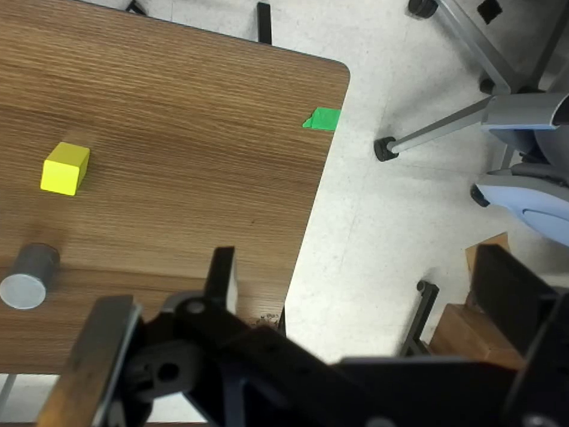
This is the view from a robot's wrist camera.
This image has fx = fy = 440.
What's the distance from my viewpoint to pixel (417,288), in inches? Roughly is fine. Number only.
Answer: 61
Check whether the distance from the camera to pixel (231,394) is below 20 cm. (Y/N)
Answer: Y
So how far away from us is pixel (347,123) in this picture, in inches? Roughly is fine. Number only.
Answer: 48
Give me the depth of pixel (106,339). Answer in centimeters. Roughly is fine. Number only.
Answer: 10
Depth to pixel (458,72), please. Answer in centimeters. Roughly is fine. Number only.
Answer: 123
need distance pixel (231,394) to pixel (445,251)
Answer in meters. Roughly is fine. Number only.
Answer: 1.51
